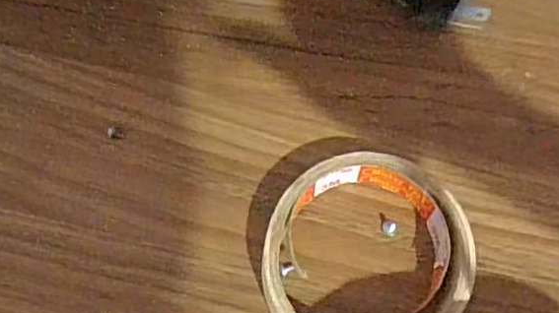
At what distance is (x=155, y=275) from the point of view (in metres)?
0.27

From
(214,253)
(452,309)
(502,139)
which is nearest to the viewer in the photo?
(452,309)

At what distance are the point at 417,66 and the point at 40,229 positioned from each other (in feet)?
0.65

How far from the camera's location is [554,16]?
336 mm

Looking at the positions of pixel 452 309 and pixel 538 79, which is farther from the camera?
pixel 538 79

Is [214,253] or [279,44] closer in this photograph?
[214,253]

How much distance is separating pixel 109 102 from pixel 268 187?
88 mm

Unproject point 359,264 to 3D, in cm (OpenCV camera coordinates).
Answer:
(3.5, 4.8, 27.1)

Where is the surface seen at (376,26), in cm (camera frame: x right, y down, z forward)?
(4.9, -6.7, 32.0)

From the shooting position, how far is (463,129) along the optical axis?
0.30 m

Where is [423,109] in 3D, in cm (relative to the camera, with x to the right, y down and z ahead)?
(7.1, -2.3, 30.6)

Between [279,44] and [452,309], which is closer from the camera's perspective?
[452,309]

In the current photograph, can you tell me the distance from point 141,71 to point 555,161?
0.21 m

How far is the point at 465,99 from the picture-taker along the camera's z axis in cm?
30.9

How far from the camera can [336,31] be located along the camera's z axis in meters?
0.32

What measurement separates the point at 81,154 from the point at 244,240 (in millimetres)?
88

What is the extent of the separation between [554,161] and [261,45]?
0.15 m

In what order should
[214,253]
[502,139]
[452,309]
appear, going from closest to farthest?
[452,309] < [214,253] < [502,139]

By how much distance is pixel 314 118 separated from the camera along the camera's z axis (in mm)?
303

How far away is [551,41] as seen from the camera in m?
0.33

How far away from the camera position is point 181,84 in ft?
1.00

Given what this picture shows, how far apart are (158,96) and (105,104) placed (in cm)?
2.5

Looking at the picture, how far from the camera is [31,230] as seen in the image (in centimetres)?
27.7
